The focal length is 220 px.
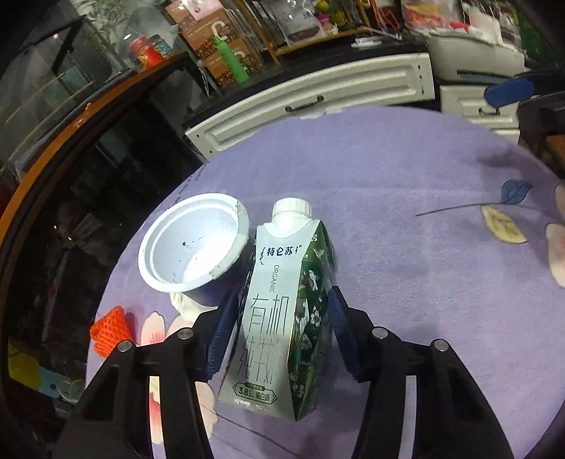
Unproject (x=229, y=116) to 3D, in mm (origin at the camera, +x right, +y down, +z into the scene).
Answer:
(-163, -360, 564)

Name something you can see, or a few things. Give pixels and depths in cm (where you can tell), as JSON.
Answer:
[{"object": "orange foam net", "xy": [109, 330]}, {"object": "purple tablecloth", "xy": [405, 211], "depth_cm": 14.1}, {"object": "empty white cup", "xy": [193, 239]}]

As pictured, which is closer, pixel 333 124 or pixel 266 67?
pixel 333 124

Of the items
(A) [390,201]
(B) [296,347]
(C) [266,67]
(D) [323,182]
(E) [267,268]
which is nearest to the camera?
(B) [296,347]

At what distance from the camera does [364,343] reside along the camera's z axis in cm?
7.3

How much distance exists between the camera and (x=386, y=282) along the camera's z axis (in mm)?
121

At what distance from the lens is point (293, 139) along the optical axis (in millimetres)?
257

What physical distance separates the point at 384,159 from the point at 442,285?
4.97 inches

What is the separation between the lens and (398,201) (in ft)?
0.485

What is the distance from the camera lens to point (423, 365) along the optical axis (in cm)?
6.0

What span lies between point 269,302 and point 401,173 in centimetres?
15.0

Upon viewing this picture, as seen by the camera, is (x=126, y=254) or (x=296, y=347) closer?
(x=296, y=347)

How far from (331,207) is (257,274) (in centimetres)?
9.2

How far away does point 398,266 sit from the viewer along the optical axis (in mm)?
123

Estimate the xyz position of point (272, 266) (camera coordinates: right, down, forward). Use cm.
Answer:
(-0.6, 1.5, 10.9)

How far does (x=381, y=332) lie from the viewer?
7.5 centimetres

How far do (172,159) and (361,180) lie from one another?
125.7 cm

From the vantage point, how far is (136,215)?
112.1 centimetres
